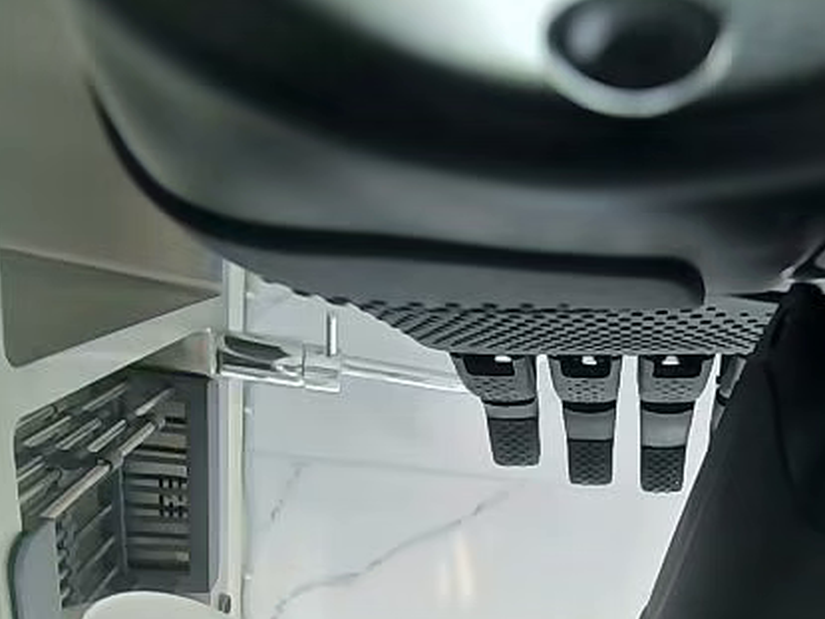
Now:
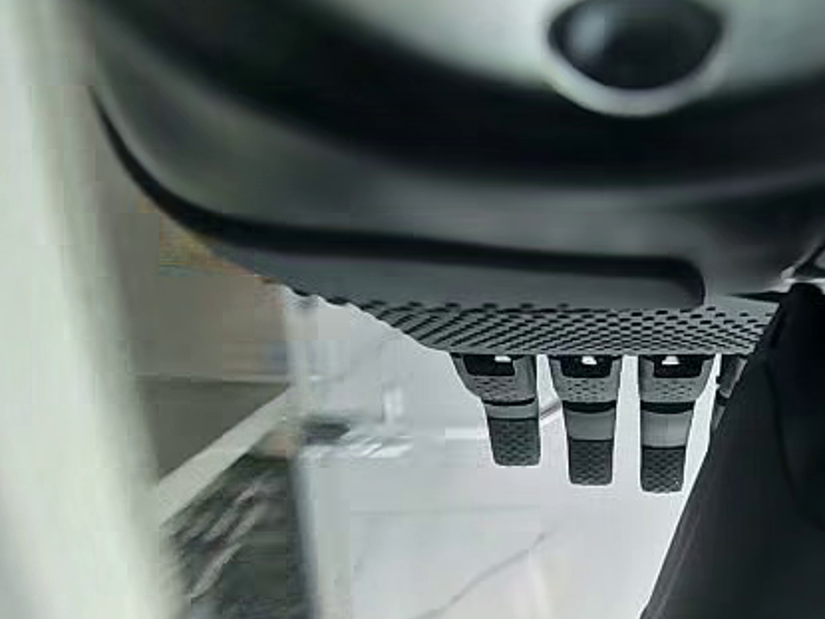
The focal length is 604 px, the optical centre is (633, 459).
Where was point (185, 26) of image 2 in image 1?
on the gripper
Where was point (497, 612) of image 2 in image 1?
[420, 581]
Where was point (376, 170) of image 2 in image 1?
on the gripper
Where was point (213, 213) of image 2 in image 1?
on the gripper
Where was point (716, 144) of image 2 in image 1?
on the gripper
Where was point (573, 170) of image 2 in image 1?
on the gripper
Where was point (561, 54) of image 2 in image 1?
on the gripper
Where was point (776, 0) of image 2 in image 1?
on the gripper
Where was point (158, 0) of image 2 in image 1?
on the gripper
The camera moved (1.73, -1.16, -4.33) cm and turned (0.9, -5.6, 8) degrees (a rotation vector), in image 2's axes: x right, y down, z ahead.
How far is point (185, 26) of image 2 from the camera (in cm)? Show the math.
Match in image 1: it moves with the camera, so can't triangulate
Estimated depth ≈ 4.8 cm
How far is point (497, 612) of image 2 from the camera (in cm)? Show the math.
Match in image 1: (420, 581)
Lens distortion: small
Corrected for the turn = (420, 581) rotated by (-0.9, 5.6, -8) degrees = (503, 611)
Parallax in x = 503 - 497 = 6 px, too small to triangulate
Estimated depth ≈ 90.7 cm
